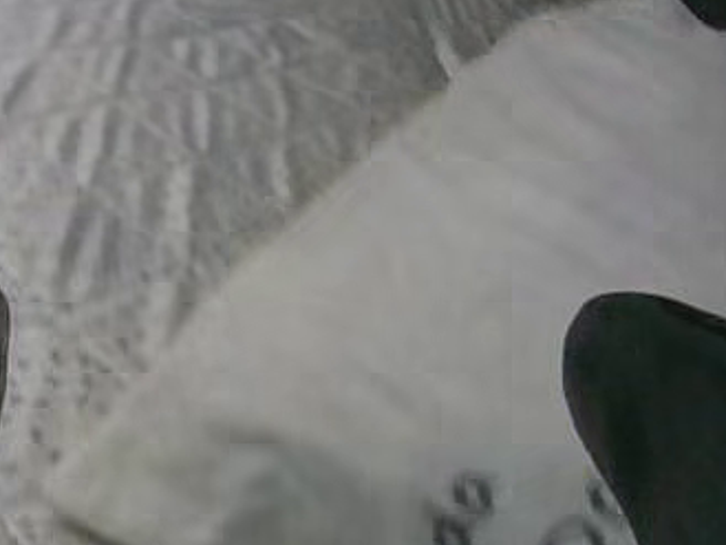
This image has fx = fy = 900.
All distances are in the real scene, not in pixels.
How much distance lies between the spot at (197,482) and the spot at (440,20), point to point? Tell me briefly. I'd say 775 mm.
dist the spot at (585,517) to the spot at (166,314)? Tell me briefly. Just about 272 mm.
How far is the spot at (440,20) from where the picture was taken? Tell me briefly. About 1029 mm from the camera.
Guess how far the spot at (707,232) is from the lens. Tell me briefly. 412 mm, roughly.
How far off is the spot at (166,314) from whoever took this picture? Tell me briefly. The camera is 515 mm from the spot at (166,314).
From where the camera stands, is the spot at (23,440) or the spot at (585,517) closer? Tell me briefly. The spot at (585,517) is the nearer one.
Estimate depth: the spot at (197,482). Tell me briefly. I'd say 365 mm.
